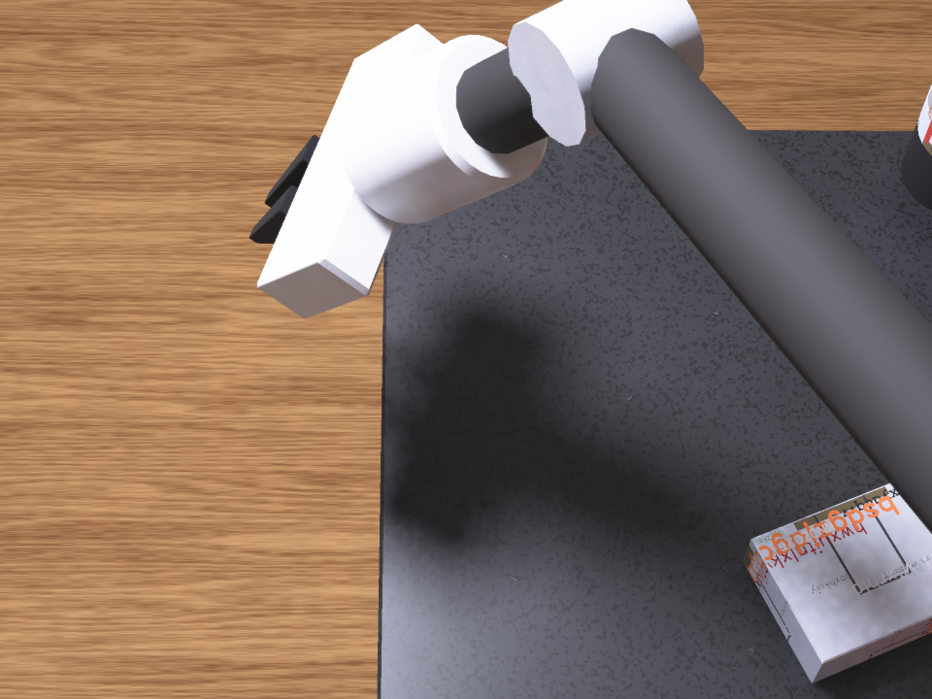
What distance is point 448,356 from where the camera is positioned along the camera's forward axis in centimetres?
94.4

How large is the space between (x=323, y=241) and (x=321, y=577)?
117.5cm

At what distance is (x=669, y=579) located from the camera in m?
0.878

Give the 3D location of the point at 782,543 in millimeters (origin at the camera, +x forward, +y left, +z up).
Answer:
(860, -157, -96)

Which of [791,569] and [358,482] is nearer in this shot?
[791,569]

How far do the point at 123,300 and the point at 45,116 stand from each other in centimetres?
30.6

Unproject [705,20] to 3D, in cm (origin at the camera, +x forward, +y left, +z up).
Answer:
(232.9, -32.1, 44.0)

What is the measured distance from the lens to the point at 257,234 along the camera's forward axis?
0.853 m

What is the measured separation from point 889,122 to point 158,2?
975mm

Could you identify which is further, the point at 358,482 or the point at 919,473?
the point at 358,482

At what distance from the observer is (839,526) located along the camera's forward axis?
86.6 cm

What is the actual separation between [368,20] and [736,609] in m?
1.572

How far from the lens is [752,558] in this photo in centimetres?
86.9

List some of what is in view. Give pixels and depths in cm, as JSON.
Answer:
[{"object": "box", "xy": [847, 581], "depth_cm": 85.0}]

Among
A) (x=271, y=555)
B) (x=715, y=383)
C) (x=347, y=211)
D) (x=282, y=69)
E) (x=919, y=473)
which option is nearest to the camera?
(x=919, y=473)

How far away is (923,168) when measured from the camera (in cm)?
98.8

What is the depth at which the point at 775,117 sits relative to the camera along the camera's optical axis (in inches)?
88.34

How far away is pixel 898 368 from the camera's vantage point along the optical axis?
505 millimetres
